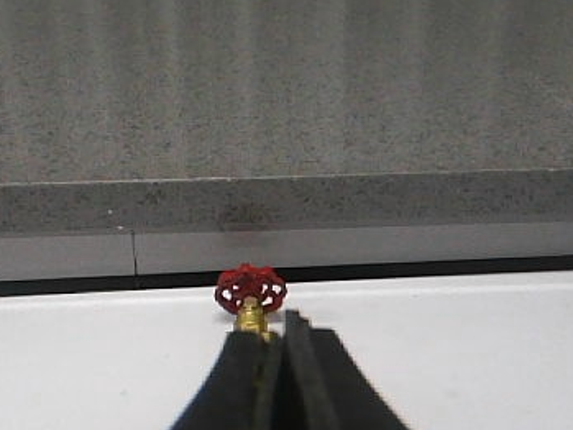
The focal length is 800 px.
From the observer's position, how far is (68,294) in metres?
0.62

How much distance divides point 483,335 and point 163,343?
0.23 metres

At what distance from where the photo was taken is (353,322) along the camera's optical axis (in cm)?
59.0

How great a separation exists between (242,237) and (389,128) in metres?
0.15

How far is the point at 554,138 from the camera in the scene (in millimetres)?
636

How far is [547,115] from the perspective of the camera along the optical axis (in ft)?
2.23

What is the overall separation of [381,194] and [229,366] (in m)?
0.49

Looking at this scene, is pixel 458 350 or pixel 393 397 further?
pixel 458 350

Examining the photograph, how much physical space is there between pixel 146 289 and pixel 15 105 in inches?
8.44

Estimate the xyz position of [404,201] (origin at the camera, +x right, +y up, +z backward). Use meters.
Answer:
(0.088, 0.010, -0.598)

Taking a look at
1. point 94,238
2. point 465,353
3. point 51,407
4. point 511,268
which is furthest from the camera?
point 511,268

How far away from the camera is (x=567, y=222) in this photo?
2.051 ft

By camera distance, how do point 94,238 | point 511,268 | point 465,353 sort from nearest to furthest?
point 465,353
point 94,238
point 511,268

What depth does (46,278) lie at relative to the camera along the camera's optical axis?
616mm

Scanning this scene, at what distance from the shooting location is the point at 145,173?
0.59 m

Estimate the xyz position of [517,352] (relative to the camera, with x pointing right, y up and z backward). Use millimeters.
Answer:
(159, -94, -559)

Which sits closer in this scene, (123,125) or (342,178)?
(342,178)

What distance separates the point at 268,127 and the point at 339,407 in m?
0.57

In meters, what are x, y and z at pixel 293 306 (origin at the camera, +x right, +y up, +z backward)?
(0.005, -0.069, -0.608)

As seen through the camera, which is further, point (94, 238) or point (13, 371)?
point (94, 238)

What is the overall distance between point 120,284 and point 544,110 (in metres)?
0.38

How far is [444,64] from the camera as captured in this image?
79.9cm

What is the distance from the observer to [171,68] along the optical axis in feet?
2.59
